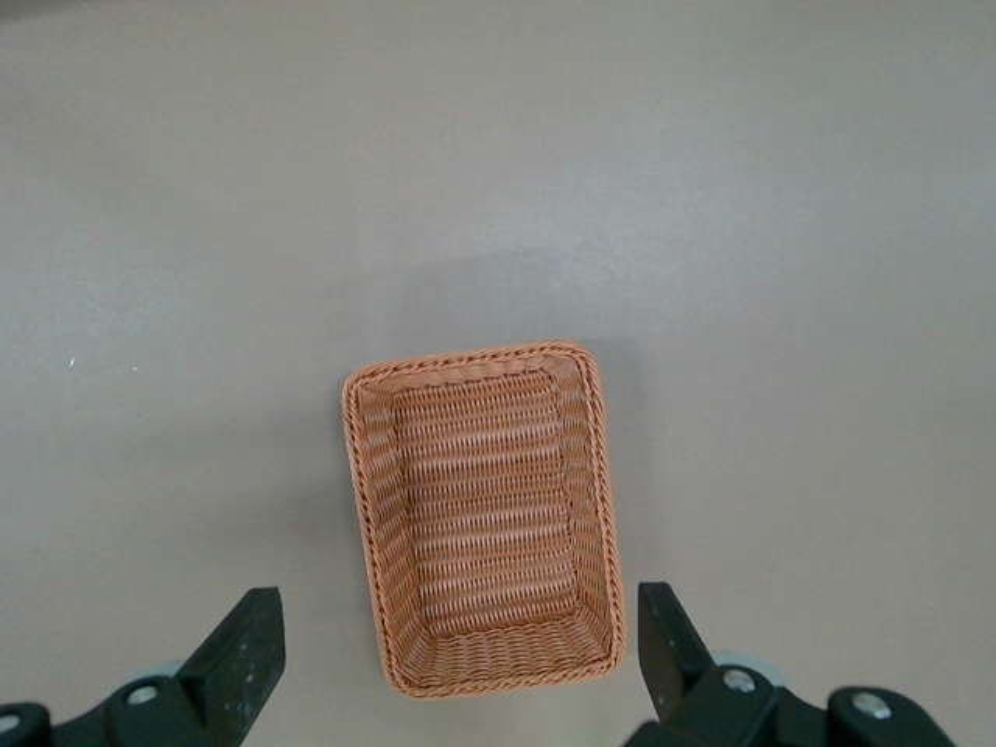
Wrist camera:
Operator: The basket width? I need it in centimetres. Number only.
Robot: 23.6
Operator: For this image, determine the depth of the basket. I need it in centimetres. Number only.
Robot: 62.2
